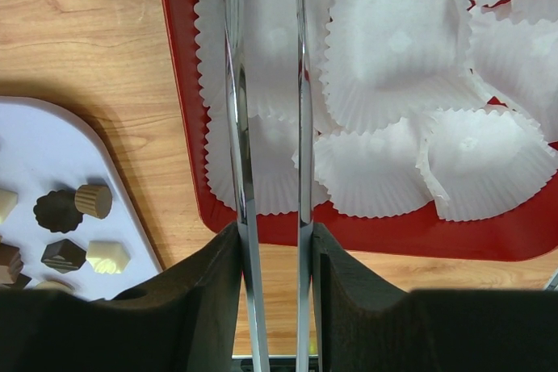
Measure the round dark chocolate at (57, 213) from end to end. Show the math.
Real span: about 2.9 cm
Edge pixels: (49, 192), (65, 232)
Apparent span = sqrt((65 - 49)^2 + (232 - 192)^2) = 43 px
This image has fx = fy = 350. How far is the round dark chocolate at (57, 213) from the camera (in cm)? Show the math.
Distance = focal length * real span / apparent span = 350 * 2.9 / 43 = 23.6 cm
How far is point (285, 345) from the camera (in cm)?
43.7
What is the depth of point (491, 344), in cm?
3.1
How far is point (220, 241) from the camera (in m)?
0.115
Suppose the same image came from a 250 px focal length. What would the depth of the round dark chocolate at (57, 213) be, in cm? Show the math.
Distance = focal length * real span / apparent span = 250 * 2.9 / 43 = 16.9 cm
